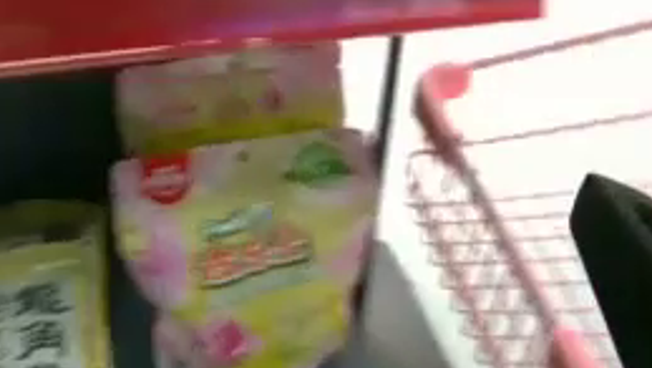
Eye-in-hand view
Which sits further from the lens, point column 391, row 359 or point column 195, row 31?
Point column 391, row 359 lies farther out.

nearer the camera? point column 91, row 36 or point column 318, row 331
Point column 91, row 36 is closest.

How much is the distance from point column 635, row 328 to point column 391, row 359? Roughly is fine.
~113 cm

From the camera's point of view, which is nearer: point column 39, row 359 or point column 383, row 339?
It's point column 39, row 359.

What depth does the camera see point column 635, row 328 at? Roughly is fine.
Looks like 11 cm.

